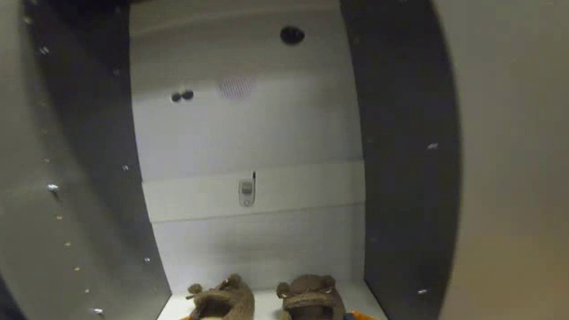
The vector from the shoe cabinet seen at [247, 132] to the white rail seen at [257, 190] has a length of 101 mm.
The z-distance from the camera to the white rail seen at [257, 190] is 436 mm.
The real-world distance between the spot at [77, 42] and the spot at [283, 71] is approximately 293 mm.
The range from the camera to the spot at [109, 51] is 352 mm.
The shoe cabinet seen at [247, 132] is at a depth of 430 mm.
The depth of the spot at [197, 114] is 425 mm.
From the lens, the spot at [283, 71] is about 425 mm away.
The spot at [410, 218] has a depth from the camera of 289 mm.
